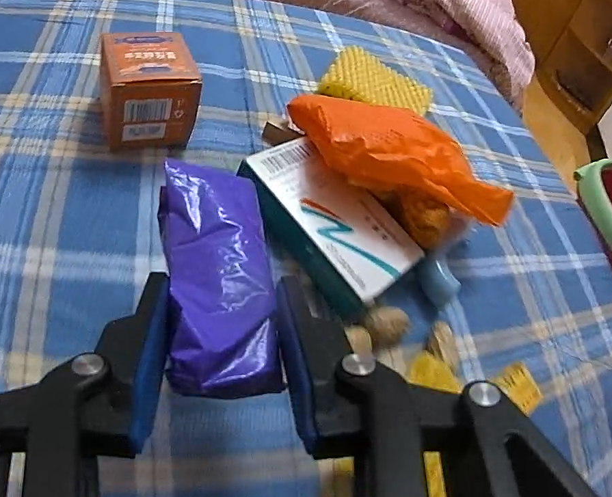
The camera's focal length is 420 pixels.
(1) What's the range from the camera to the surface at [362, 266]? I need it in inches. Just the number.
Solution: 7.2
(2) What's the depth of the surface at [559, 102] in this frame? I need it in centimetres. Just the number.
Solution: 218.5
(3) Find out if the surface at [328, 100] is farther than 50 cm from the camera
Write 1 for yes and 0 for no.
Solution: 0
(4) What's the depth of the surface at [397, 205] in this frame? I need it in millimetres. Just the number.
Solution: 206
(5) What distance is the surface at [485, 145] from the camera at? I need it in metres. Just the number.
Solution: 0.330
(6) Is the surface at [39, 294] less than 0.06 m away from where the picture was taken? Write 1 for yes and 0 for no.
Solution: 0
